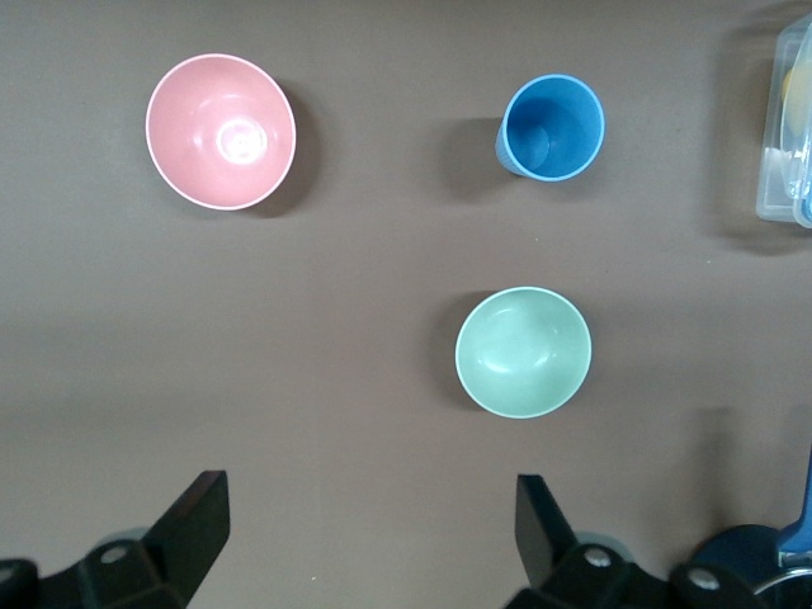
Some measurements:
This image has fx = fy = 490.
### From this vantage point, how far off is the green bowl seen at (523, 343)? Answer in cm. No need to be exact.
54 cm

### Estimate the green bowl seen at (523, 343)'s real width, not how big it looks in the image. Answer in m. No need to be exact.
0.13 m

